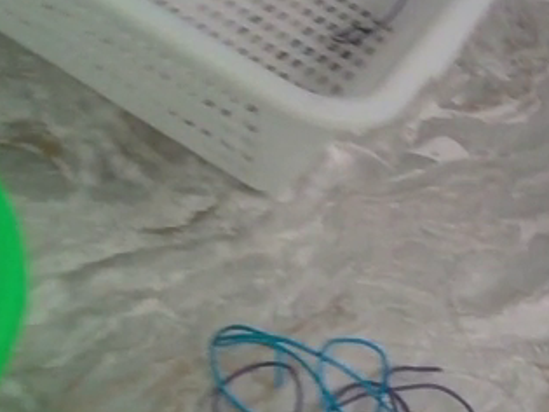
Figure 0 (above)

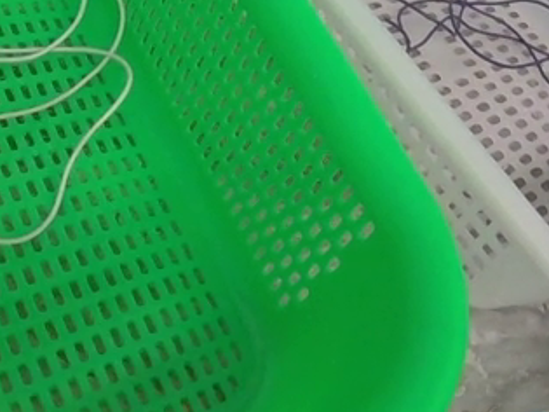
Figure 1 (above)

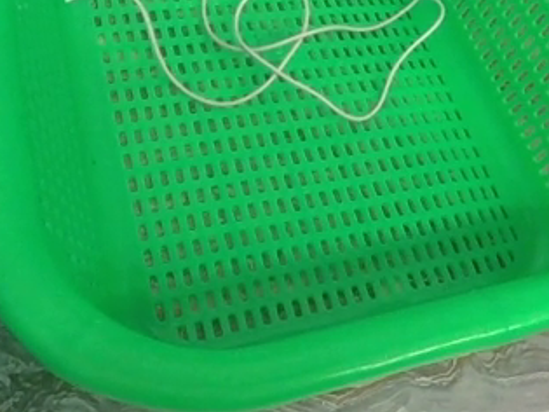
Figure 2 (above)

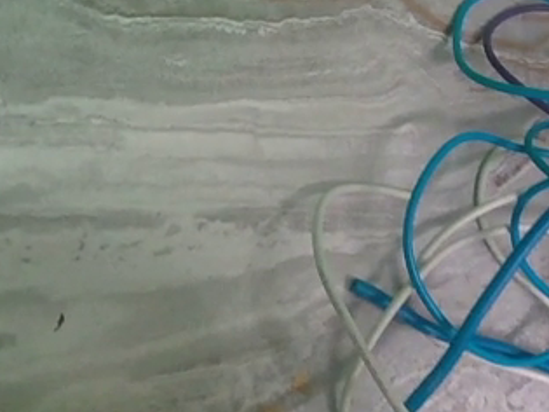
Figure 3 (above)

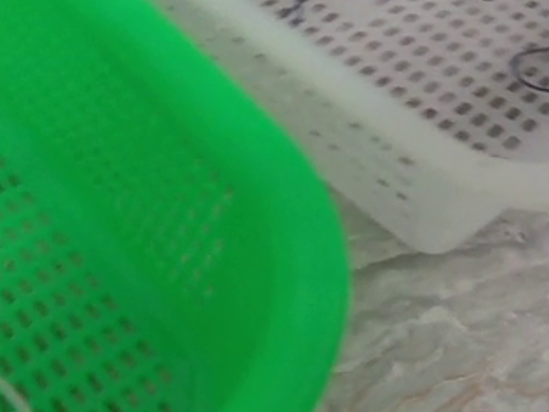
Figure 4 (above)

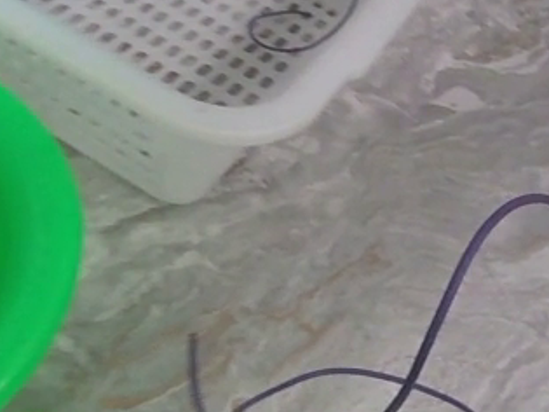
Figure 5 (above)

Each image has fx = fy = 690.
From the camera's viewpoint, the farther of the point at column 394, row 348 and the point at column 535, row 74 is the point at column 535, row 74.
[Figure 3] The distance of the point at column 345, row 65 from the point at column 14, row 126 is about sixty-five millimetres.
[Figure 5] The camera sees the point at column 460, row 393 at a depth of two hundred ninety-one millimetres.
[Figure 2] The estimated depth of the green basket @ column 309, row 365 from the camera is one hundred seventy-four millimetres.
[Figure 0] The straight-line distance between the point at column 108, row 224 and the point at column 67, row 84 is eighty-nine millimetres.
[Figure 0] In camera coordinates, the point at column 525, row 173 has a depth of four hundred three millimetres.
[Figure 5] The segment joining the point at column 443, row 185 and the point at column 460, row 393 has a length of one hundred fourteen millimetres.
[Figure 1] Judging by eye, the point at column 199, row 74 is two hundred eighty-nine millimetres from the camera.
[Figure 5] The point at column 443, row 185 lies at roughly three hundred fifty-seven millimetres from the camera.
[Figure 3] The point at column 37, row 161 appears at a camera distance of one hundred fourteen millimetres.
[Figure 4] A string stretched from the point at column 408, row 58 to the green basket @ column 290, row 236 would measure one hundred ninety-four millimetres.
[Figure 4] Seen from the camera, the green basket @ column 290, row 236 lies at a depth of one hundred seventy-one millimetres.
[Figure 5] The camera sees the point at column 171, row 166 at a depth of two hundred sixty-nine millimetres.
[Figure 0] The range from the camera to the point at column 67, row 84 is three hundred sixty-six millimetres.
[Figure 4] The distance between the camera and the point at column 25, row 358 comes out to two hundred forty-four millimetres.
